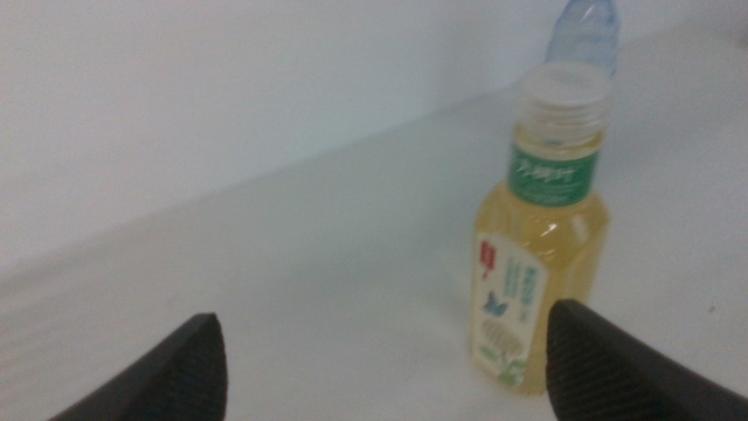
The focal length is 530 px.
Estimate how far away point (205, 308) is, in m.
0.437
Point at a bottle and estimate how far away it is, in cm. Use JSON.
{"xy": [541, 222], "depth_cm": 26.6}
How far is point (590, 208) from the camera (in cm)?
27.4
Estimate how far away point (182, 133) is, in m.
0.510
